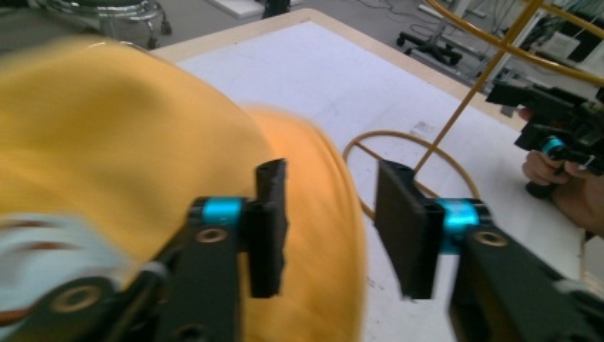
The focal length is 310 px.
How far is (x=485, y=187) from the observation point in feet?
1.192

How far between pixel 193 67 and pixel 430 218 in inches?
15.34

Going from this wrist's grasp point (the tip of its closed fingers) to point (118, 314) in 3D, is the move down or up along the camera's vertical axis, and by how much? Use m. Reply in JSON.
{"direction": "down", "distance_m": 0.018}

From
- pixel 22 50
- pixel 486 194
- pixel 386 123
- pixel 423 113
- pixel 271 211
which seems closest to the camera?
pixel 271 211

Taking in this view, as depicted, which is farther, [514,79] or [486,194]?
[514,79]

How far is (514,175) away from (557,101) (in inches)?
4.13

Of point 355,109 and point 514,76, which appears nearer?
point 355,109

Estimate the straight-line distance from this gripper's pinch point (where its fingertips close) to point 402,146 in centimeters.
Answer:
29.5

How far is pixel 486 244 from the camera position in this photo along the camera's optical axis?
0.221 ft

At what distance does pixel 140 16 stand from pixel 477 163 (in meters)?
1.138

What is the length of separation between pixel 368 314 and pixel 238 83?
303mm

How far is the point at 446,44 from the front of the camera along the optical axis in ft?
7.754

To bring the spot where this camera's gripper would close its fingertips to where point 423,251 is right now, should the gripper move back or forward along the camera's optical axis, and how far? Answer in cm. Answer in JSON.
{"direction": "back", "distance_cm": 3.3}

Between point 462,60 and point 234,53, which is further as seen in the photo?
point 462,60

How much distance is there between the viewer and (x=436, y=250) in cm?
7.9

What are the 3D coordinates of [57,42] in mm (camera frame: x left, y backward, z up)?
(1094, -1378, 577)

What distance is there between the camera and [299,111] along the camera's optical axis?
1.254ft

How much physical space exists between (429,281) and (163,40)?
72.63 inches

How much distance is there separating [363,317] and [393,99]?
1.077ft

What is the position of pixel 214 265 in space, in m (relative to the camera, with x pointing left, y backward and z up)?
(0.017, -0.060, -0.019)

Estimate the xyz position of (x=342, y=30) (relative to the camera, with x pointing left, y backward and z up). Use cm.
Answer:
(-8.6, -63.1, 28.6)

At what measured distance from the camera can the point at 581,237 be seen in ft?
1.114

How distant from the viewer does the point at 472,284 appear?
0.066m

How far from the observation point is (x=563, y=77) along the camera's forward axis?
2689 millimetres

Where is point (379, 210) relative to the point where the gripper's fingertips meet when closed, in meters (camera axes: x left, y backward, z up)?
(-0.020, -0.008, -0.009)

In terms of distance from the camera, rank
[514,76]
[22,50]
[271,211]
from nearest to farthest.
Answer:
1. [271,211]
2. [22,50]
3. [514,76]

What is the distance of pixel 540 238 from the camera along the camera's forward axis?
0.325 m
